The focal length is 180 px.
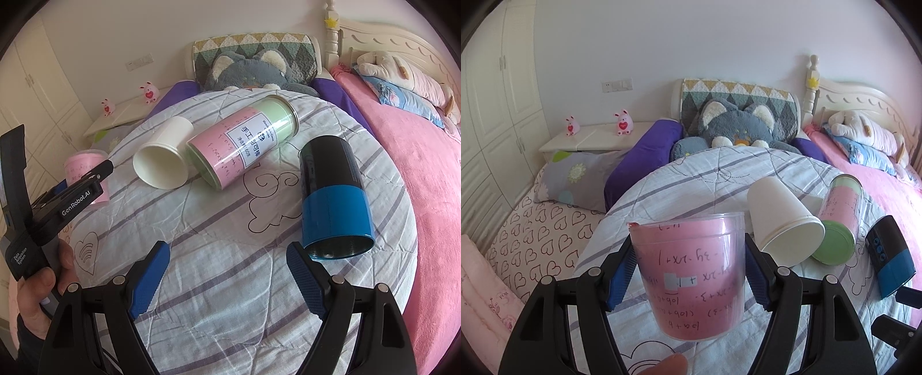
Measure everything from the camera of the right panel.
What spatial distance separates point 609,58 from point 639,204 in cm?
126.9

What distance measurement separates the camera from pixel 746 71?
87.1 centimetres

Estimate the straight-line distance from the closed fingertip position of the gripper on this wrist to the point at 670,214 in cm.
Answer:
9.2

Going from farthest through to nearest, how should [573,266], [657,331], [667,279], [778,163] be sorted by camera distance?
1. [573,266]
2. [778,163]
3. [657,331]
4. [667,279]

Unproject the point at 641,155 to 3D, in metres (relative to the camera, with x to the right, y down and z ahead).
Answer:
(-0.169, -0.126, 0.627)

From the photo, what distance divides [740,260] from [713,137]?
77.2 centimetres

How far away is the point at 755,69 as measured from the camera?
85.2 centimetres

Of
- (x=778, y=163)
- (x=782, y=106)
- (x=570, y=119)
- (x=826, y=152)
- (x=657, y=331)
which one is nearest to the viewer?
(x=657, y=331)

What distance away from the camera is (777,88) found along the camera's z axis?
2.905 feet

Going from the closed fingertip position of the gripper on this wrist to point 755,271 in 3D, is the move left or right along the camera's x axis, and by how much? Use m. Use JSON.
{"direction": "right", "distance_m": 0.035}

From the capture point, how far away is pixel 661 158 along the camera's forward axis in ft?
2.15

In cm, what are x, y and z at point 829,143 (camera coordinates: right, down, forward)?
(85.4, -28.2, 79.1)

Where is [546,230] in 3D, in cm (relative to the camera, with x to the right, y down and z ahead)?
(-72.1, 20.5, 68.2)

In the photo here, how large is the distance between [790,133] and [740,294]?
3.256 ft

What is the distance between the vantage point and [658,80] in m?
1.00

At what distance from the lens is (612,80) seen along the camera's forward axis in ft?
3.35

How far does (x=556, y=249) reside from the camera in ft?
1.98

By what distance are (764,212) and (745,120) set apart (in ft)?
2.36

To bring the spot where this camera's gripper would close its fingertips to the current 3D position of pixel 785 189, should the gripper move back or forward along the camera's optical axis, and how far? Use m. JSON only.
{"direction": "forward", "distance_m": 0.047}

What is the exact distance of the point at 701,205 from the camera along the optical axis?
23.3 centimetres

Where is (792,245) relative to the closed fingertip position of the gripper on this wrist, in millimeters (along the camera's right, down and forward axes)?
(106, 20, 20)

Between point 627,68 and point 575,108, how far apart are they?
0.60 metres

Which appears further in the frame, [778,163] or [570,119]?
[570,119]

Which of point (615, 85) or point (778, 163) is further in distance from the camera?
point (615, 85)

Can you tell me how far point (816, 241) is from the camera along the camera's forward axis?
0.14 meters

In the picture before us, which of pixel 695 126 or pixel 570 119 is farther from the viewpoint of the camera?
pixel 570 119

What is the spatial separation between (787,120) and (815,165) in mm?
656
